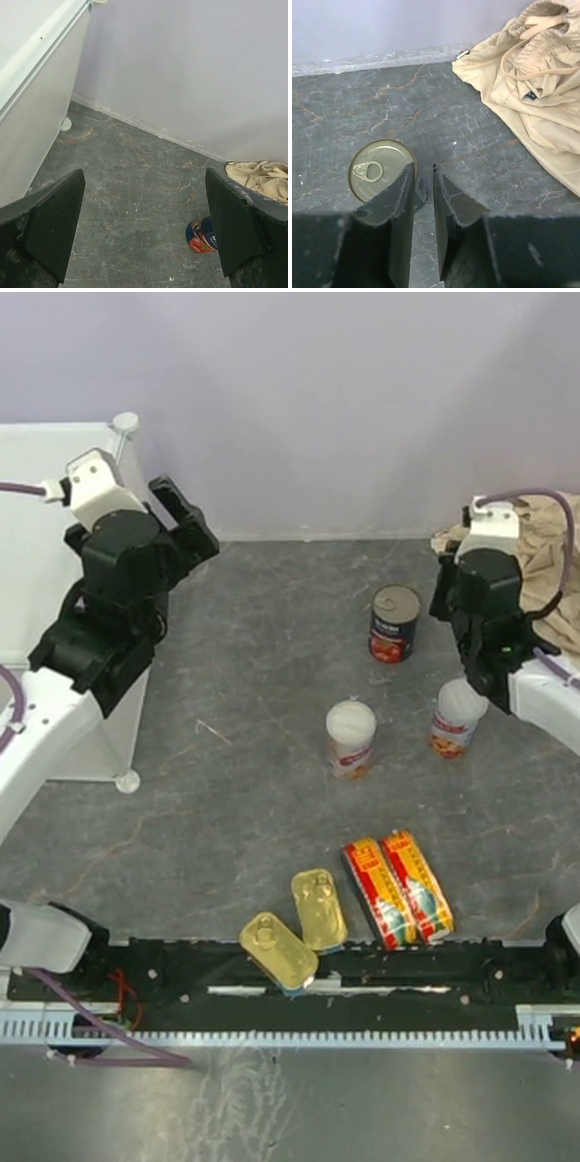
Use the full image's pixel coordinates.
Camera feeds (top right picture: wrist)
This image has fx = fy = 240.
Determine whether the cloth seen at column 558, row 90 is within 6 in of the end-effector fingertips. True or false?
False.
